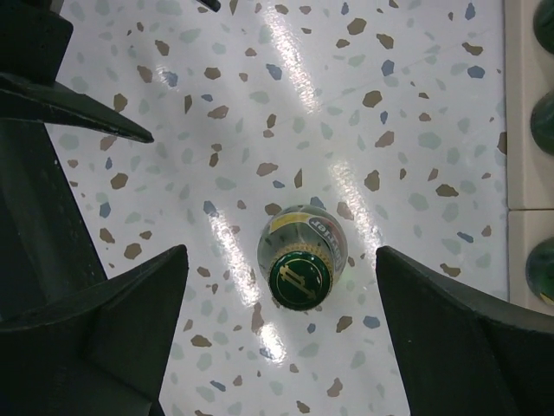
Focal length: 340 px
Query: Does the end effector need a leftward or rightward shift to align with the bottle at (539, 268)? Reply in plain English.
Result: Pretty sure it's right.
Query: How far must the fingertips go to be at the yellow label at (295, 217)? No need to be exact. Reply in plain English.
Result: It measures 6cm.
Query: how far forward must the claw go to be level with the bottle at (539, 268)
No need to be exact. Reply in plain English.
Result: Around 6cm to go.
